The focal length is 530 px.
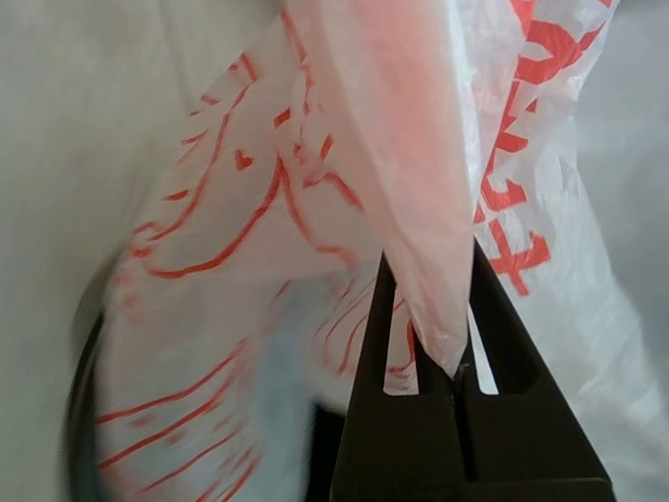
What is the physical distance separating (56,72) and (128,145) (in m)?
0.073

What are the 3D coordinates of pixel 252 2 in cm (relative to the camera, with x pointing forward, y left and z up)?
(52.7, 7.9, 24.3)

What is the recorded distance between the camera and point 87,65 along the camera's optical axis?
446 mm

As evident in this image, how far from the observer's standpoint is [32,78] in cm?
42.6

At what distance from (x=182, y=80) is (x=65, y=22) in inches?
3.74

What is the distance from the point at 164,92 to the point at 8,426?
294 millimetres

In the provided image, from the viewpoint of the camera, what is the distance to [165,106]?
479mm

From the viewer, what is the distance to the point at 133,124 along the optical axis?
465 millimetres

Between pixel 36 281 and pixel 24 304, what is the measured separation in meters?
0.019

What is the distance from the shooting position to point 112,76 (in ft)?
1.494

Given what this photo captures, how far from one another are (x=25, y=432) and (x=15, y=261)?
0.132 meters

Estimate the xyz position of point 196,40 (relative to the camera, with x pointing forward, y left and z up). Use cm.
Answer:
(49.5, 12.4, 19.1)

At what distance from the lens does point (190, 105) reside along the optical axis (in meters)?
0.491

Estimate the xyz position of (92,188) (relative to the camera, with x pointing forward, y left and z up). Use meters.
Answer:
(0.449, 0.195, 0.051)

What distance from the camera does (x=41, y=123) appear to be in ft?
1.407

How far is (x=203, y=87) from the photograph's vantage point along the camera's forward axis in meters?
0.498

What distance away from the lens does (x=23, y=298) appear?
0.423m

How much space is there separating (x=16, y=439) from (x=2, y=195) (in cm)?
18.5
